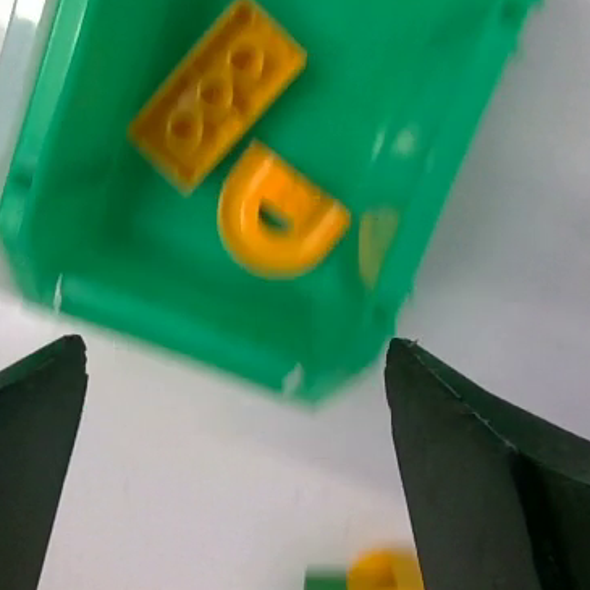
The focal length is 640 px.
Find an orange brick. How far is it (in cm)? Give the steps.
Pixel: (217, 89)
Endpoints: (153, 165), (277, 24)
Apparent size = √((277 - 153)² + (165 - 24)²) = 188 px
Physical size ≈ 6.6 cm
Depth = focal length × physical size / apparent size = 640 × 6.6 / 188 = 22.5 cm
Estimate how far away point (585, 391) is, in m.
0.272
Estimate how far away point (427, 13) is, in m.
0.240
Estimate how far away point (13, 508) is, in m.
0.108
